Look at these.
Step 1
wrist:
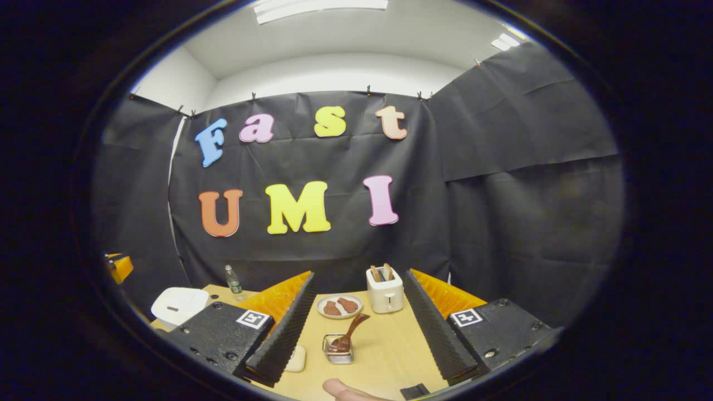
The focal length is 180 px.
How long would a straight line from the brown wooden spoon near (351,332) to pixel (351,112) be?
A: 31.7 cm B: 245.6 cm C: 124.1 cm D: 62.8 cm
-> C
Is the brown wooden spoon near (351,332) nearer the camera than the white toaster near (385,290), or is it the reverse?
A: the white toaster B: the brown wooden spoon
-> B
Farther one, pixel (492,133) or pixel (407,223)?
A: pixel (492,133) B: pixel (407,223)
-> B
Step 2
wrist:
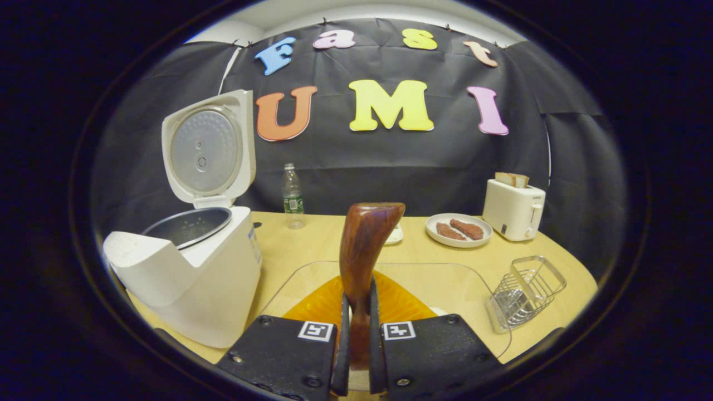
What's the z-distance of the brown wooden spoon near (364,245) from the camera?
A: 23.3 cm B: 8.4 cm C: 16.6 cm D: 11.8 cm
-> B
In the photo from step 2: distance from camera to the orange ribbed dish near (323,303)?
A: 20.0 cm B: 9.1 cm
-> B
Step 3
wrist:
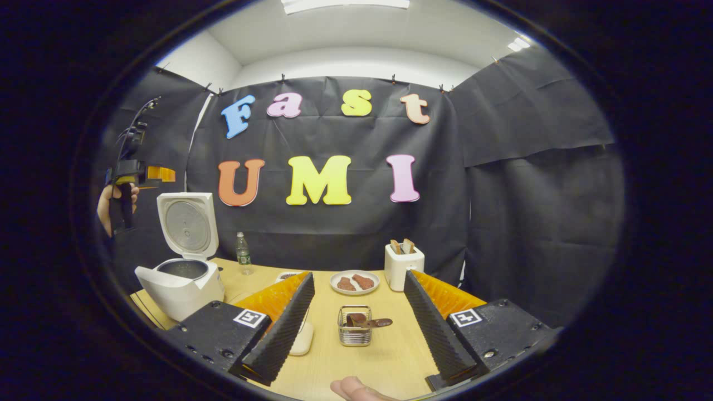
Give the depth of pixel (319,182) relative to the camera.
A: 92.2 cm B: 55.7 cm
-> A
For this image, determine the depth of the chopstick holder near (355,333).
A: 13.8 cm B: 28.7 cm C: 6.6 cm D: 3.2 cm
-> B
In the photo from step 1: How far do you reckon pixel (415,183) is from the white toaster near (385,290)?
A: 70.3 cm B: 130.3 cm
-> A
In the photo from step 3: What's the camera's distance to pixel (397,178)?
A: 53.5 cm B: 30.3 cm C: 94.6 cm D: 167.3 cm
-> C
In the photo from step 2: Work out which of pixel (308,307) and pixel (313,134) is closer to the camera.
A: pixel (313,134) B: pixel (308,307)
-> B
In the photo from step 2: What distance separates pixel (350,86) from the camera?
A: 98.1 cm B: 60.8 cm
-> B
